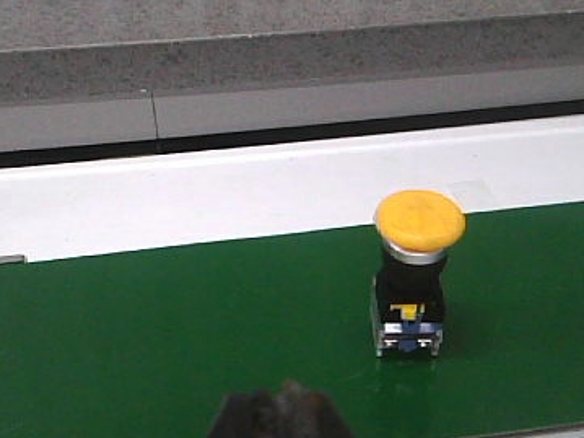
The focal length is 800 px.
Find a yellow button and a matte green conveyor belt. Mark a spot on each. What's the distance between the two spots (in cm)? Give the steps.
Yellow button: at (418, 220), depth ~ 33.9 cm
Matte green conveyor belt: at (38, 380), depth ~ 37.1 cm
Difference in the image plane ~ 18.6 cm
Depth difference = 37.1 - 33.9 = 3.2 cm
Total distance = sqrt(difference in the image plane**2 + depth difference**2) = sqrt(18.6**2 + 3.2**2) = 18.9 cm
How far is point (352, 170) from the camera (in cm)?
61.4
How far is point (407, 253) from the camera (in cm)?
33.7
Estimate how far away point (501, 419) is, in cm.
34.9
